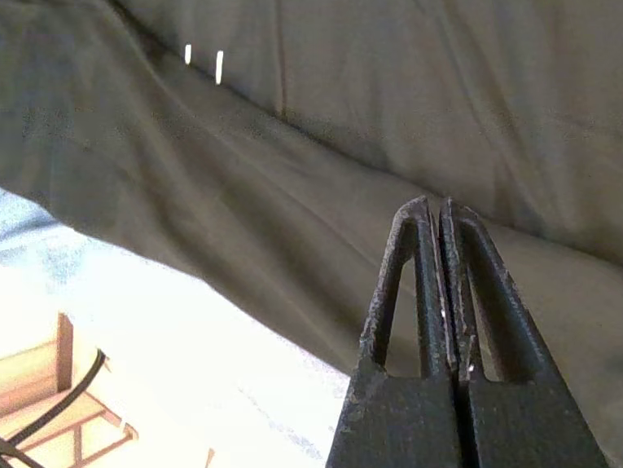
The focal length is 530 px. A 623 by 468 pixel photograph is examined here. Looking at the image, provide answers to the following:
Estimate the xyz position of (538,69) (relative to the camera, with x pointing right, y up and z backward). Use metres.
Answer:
(0.092, 0.067, -0.200)

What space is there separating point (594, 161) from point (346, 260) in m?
0.13

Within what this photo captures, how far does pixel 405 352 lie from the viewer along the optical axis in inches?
10.71

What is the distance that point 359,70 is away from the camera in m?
0.25

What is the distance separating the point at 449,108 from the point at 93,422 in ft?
5.80

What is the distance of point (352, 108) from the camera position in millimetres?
258

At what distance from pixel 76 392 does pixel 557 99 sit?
5.602 ft

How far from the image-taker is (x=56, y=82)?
0.41 meters

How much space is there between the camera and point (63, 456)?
1.72m

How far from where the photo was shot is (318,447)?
12.70 inches

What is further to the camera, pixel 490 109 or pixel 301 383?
pixel 301 383

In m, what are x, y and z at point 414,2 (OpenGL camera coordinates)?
(0.046, 0.104, -0.228)

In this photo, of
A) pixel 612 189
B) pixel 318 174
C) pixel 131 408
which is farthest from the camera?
pixel 131 408

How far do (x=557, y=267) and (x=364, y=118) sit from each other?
0.11 m

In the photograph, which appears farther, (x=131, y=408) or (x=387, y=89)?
(x=131, y=408)

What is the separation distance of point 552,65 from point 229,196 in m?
0.19

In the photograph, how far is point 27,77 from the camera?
16.87 inches

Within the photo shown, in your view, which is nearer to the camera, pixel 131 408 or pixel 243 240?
pixel 243 240

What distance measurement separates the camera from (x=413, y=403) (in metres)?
0.08

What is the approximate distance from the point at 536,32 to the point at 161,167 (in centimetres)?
23.8

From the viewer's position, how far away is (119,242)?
379 mm

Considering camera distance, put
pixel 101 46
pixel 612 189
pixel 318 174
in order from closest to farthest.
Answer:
1. pixel 612 189
2. pixel 318 174
3. pixel 101 46

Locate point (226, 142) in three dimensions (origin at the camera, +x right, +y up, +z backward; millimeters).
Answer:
(-47, 53, -315)
